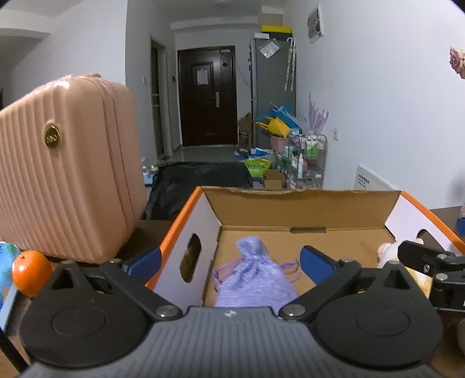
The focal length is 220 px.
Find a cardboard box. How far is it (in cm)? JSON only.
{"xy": [273, 179], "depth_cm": 194.9}
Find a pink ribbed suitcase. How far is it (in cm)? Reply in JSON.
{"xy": [73, 198], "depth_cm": 18.7}
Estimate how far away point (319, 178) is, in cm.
180.4
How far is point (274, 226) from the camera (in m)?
0.317
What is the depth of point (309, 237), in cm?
29.9
